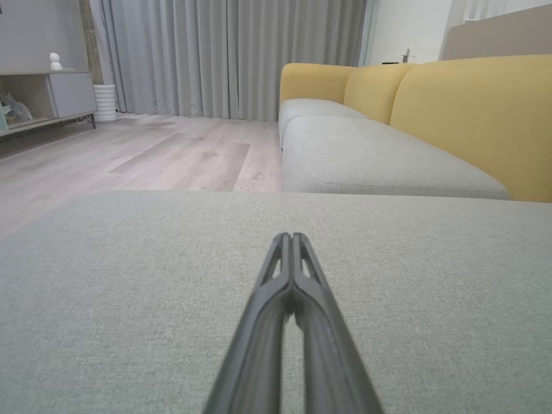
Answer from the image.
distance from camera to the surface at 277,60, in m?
3.313 metres
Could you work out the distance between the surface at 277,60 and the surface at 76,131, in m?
2.201 metres
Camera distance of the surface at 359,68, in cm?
240.0 centimetres
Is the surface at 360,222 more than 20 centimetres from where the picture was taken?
Yes
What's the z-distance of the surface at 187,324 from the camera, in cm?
21.4 centimetres
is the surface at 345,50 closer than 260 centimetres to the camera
No
